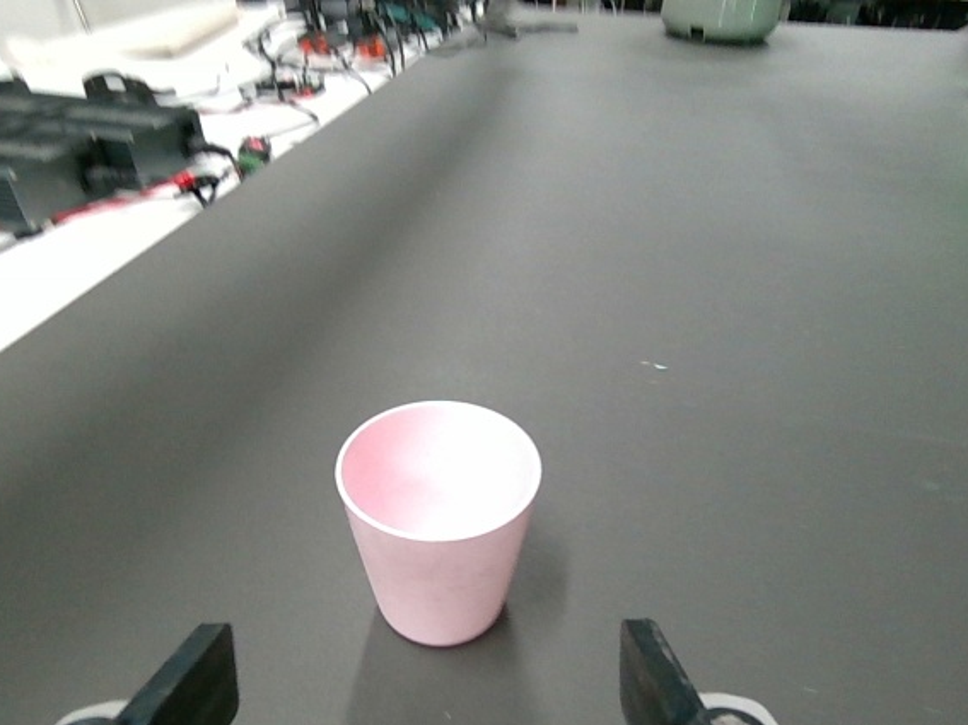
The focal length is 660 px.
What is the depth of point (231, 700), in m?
0.148
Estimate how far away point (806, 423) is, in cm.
40.1
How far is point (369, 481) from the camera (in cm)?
27.0
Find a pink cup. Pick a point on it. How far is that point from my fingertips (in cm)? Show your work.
Where the fingertips would meet: at (431, 666), depth ≈ 16.4 cm
Pink cup: at (436, 519), depth ≈ 29.5 cm
Ahead = object depth - fingertip depth = 29.5 - 16.4 = 13.1 cm
Right of the fingertips ≈ -0.6 cm
Down from the fingertips ≈ -1.6 cm
Straight-line distance = √(ahead² + right² + down²) = √(13.1² + (-0.6)² + (-1.6)²) = 13.2 cm
